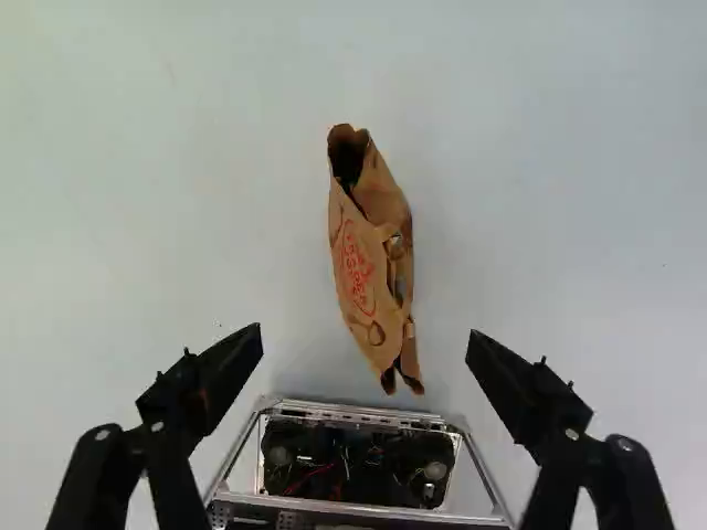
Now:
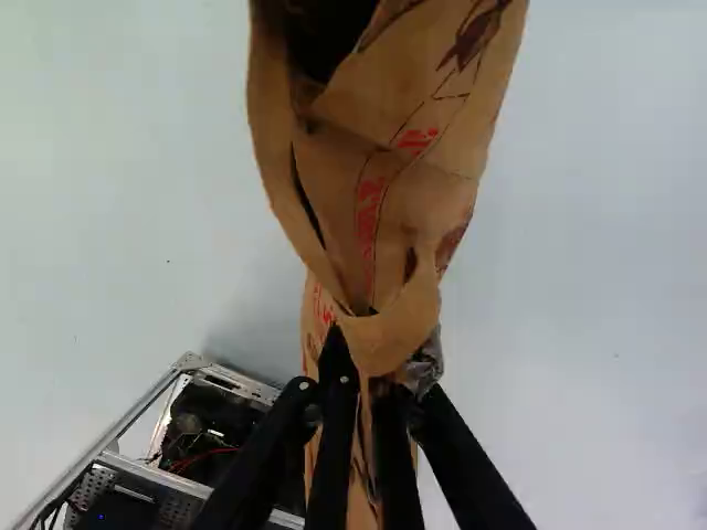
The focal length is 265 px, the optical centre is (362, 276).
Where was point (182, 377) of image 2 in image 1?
[262, 417]
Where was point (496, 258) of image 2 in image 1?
[498, 215]
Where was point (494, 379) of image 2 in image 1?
[545, 329]
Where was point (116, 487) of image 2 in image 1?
[235, 519]
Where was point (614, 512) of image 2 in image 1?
out of view
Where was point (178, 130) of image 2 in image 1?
[191, 217]
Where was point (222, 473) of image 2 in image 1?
[322, 492]
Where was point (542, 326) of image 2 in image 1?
[573, 261]
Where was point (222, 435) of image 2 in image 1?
[310, 458]
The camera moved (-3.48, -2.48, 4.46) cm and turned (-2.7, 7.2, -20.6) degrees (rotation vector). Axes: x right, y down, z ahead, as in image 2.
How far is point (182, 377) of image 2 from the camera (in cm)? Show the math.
Same point in image 1: (262, 417)
Lens distortion: small
Corrected for the turn = (262, 417) rotated by (2.7, -7.2, 20.6) degrees = (181, 359)
Shift in y = 359 - 377 = -18 px
Pixels from centre = 359 - 276 = 83 px
Depth = (focal length × move down - pixels from centre × move ahead) / shift = (265 × (-2.48) - 83 × 4.46) / (-18) = (-657.2 - 370.18) / (-18) = -1027.38 / (-18) = 57.1 cm
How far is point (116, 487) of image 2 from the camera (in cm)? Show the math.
Same point in image 1: (235, 519)
Lens distortion: too large to triangulate
Estimated depth ≈ 33.9 cm
